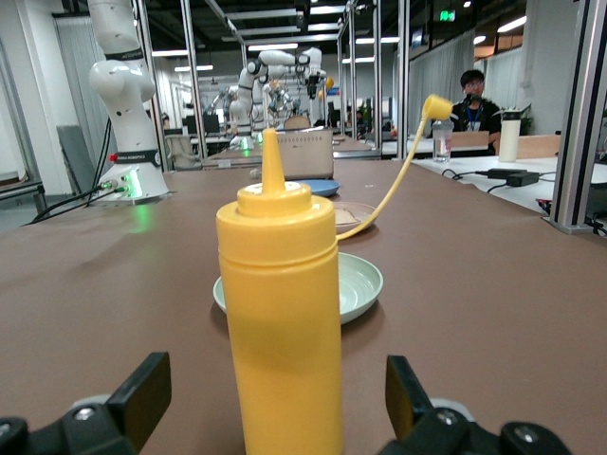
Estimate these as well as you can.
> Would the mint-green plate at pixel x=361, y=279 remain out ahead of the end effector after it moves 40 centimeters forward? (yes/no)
No
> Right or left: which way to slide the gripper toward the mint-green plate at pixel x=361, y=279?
Right
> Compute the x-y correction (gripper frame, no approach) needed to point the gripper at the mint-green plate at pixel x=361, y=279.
8.2 centimeters right; 3.5 centimeters down
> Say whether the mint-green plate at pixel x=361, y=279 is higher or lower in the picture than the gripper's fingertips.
Higher
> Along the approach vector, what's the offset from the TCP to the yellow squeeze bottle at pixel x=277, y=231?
0.5 centimeters
